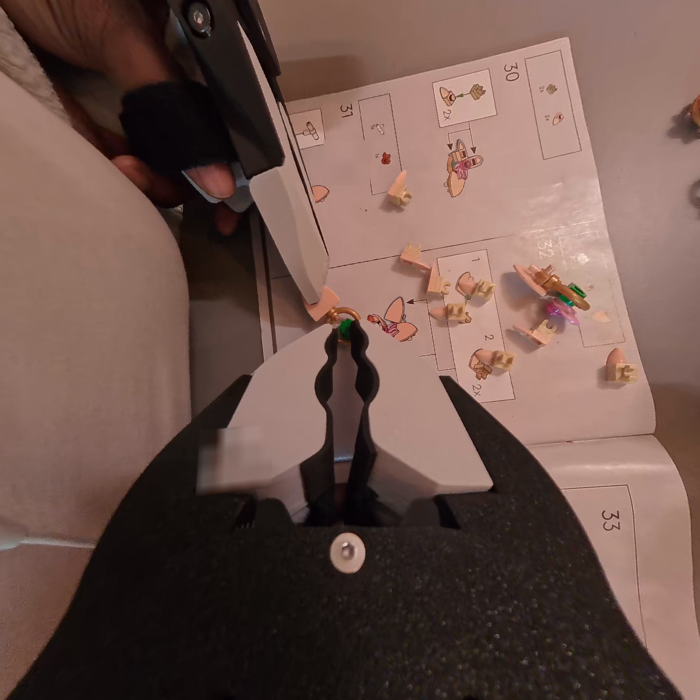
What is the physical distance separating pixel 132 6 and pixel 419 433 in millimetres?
159

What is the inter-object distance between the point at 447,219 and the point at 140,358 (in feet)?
0.50

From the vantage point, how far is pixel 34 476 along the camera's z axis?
7.3cm

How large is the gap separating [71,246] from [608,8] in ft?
0.86

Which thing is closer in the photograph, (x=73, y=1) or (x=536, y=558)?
(x=536, y=558)

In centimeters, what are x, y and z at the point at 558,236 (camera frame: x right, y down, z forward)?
(10.2, -5.5, 14.3)

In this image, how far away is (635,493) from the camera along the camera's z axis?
12.8 cm

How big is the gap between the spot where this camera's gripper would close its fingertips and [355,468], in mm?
70

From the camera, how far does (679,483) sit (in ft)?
0.41

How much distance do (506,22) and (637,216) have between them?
0.402 ft

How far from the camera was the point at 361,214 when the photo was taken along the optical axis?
0.516ft

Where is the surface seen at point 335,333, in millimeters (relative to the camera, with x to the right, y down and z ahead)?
(-6, -7, 118)

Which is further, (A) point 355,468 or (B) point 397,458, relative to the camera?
(A) point 355,468

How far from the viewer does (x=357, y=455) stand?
0.15 meters

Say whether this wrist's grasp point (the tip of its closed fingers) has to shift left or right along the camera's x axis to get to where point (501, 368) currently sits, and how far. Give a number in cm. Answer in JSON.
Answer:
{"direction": "right", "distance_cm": 7.2}

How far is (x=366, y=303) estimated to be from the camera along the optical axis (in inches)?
6.03

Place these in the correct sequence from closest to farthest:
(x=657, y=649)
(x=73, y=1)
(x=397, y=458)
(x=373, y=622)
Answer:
1. (x=373, y=622)
2. (x=397, y=458)
3. (x=73, y=1)
4. (x=657, y=649)

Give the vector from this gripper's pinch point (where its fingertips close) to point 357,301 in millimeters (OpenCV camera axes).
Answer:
(5, -15, 11)

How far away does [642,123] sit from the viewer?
0.466ft

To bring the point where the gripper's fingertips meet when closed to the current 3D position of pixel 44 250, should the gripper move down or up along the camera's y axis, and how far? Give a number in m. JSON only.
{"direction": "up", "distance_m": 0.017}

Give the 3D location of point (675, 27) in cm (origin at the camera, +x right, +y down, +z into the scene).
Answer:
(15.9, -15.7, 14.3)

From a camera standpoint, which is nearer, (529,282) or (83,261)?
(83,261)

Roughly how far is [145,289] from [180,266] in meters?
0.03

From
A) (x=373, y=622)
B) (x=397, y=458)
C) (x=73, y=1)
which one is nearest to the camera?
(x=373, y=622)

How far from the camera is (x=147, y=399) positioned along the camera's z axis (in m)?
0.11

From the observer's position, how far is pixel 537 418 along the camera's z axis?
0.14 metres

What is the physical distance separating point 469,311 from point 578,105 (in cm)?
11.7
